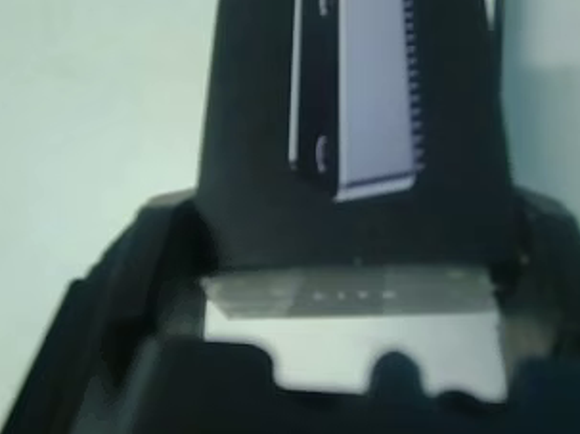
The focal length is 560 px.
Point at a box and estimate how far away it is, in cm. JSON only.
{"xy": [355, 153], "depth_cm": 10.2}
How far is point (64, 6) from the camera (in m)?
0.26
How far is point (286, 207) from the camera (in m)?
0.10
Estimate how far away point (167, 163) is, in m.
0.23
